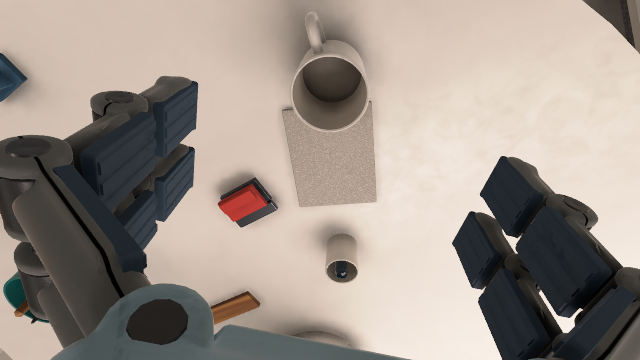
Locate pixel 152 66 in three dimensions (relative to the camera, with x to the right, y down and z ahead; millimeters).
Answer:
(-217, -147, 459)

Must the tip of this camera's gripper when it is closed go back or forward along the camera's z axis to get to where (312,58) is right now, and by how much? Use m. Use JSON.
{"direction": "forward", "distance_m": 0.203}

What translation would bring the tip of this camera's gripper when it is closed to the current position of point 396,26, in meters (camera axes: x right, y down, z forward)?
(0.082, -0.177, 0.269)

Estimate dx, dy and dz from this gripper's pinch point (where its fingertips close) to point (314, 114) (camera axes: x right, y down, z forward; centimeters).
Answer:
(-1.4, -7.3, 26.8)

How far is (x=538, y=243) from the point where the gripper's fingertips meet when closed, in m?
0.075

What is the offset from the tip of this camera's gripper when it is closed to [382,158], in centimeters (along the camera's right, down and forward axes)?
(8.2, -2.7, 35.9)

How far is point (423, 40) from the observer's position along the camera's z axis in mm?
424

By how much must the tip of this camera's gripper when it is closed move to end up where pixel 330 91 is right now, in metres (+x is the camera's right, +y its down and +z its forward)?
(0.006, -0.110, 0.308)

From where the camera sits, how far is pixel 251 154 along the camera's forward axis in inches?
20.37

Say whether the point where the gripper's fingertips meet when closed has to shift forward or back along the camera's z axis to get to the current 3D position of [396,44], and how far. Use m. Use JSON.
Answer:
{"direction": "forward", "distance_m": 0.279}

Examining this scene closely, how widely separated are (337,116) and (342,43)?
8.4 centimetres

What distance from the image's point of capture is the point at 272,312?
2.285ft

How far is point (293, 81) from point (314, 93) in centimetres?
9.6

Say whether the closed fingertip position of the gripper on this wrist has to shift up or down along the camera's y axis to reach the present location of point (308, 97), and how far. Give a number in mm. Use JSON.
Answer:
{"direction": "up", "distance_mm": 99}

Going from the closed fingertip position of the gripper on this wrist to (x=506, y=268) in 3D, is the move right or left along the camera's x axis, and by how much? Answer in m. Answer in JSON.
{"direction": "right", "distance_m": 0.060}

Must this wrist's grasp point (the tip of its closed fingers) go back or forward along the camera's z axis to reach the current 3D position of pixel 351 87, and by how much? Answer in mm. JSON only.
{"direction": "forward", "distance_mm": 303}

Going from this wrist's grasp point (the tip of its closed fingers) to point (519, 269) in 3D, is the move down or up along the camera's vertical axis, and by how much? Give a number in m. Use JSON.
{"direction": "down", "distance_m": 0.036}

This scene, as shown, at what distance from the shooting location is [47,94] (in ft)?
1.601

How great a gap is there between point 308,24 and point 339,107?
118mm

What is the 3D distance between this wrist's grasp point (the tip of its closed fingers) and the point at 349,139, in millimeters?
346
